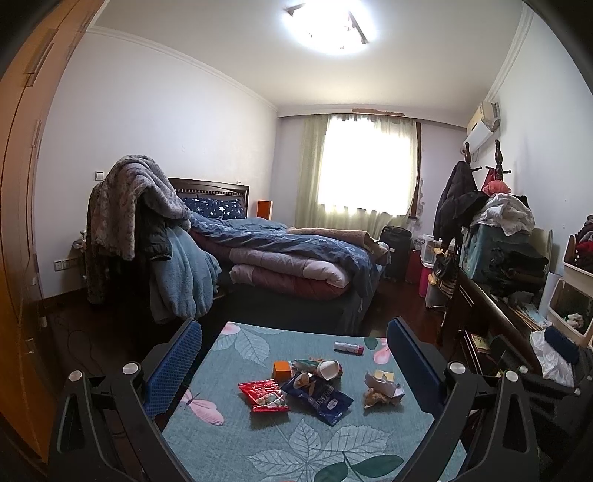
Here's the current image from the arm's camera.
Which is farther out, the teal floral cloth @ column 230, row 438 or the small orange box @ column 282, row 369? the small orange box
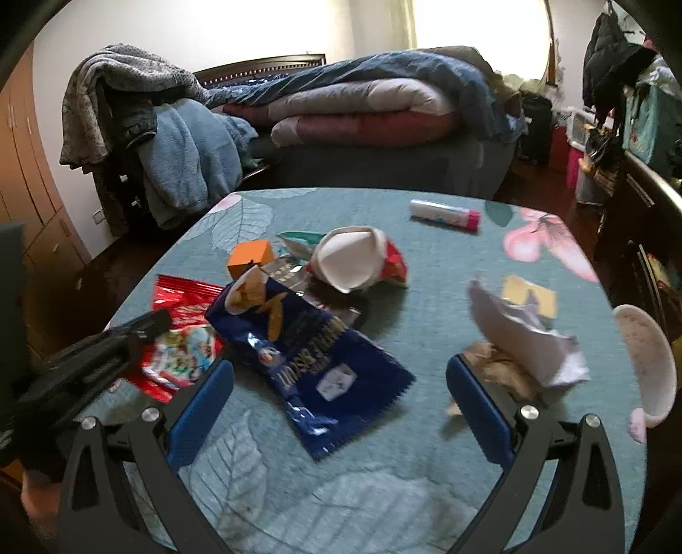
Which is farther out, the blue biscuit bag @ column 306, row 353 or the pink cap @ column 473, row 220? the pink cap
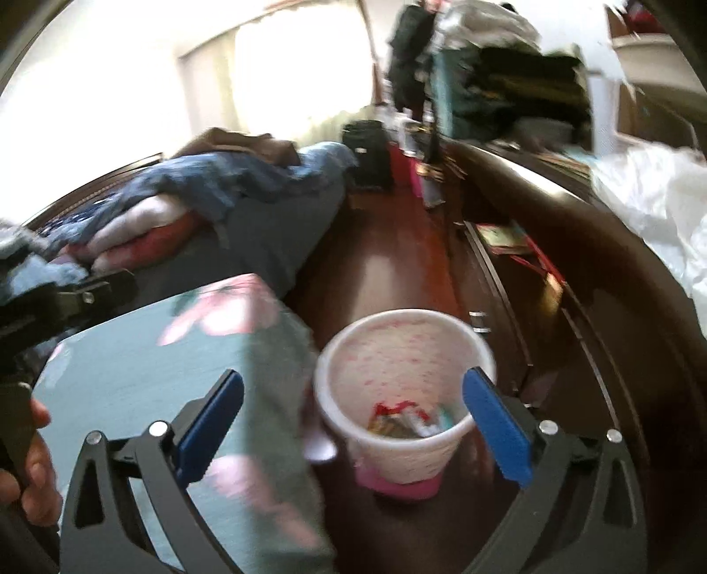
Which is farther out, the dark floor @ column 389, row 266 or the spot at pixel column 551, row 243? the dark floor @ column 389, row 266
